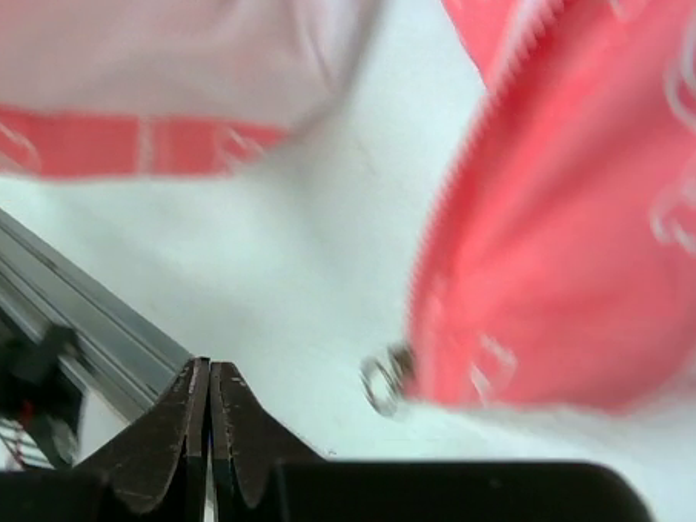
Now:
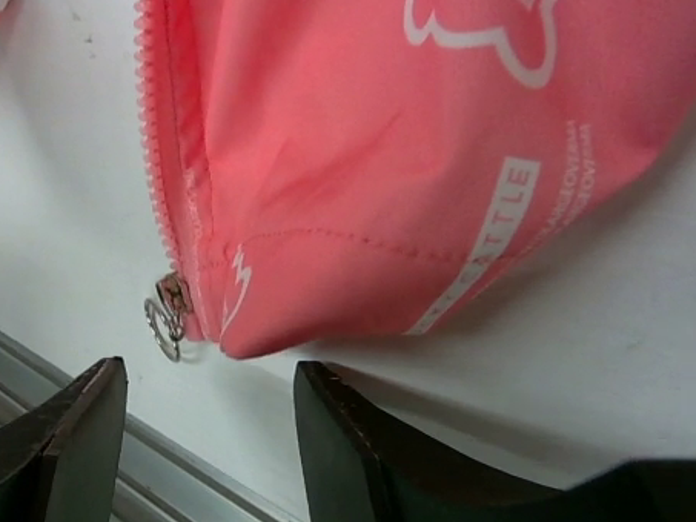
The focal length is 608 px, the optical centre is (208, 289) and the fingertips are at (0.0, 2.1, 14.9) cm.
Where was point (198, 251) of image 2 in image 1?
[435, 334]
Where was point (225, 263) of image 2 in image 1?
[459, 346]
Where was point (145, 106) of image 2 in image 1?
[429, 226]
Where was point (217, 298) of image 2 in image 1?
[445, 370]
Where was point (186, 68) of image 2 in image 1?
[467, 208]
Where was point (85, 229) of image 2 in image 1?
[321, 297]
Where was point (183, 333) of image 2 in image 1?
[401, 392]
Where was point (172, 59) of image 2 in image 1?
[460, 200]
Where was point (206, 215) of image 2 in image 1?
[448, 311]
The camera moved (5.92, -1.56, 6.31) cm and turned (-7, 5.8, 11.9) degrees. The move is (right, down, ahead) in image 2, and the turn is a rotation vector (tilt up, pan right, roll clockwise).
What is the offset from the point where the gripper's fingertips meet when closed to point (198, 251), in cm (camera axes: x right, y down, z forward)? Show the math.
Same point in image 1: (435, 334)
Lens distortion: small
With the camera's turn undone = (435, 334) rotated by (7, -5.8, -11.9) degrees = (365, 220)
Parallax in x = 365 − 198 = 167 px
Pixels from centre = 365 − 208 = 157 px
Depth = (focal length × move right − pixels from centre × move ahead) / parallax = (608 × 5.92 − 157 × 6.31) / 167 = (3599.36 − 990.67) / 167 = 2608.69 / 167 = 15.6 cm
Right of the camera = (x − centre x) × depth / focal length = (198 − 208) × 15.6 / 608 = -0.3 cm
Down from the camera = (y − centre y) × depth / focal length = (251 − 289) × 15.6 / 608 = -1.0 cm
From the fingertips = (right, down, depth) − fingertips = (-0.3, -1.0, 15.6) − (0.0, 2.1, 14.9) = (-0.3, -3.1, 0.7) cm
Between the fingers? no
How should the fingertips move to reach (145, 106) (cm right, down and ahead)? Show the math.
Same point in image 1: (429, 226)
Lens distortion: small
With the camera's turn undone = (429, 226) rotated by (7, -5.8, -11.9) degrees = (341, 115)
Parallax in x = 341 − 145 = 196 px
Pixels from centre = 341 − 208 = 133 px
Depth = (focal length × move right − pixels from centre × move ahead) / parallax = (608 × 5.92 − 133 × 6.31) / 196 = (3599.36 − 839.23) / 196 = 2760.13 / 196 = 14.1 cm
Right of the camera = (x − centre x) × depth / focal length = (145 − 208) × 14.1 / 608 = -1.5 cm
Down from the camera = (y − centre y) × depth / focal length = (106 − 289) × 14.1 / 608 = -4.2 cm
From the fingertips = (right, down, depth) − fingertips = (-1.5, -4.2, 14.1) − (0.0, 2.1, 14.9) = (-1.5, -6.3, -0.8) cm
Between the fingers? no
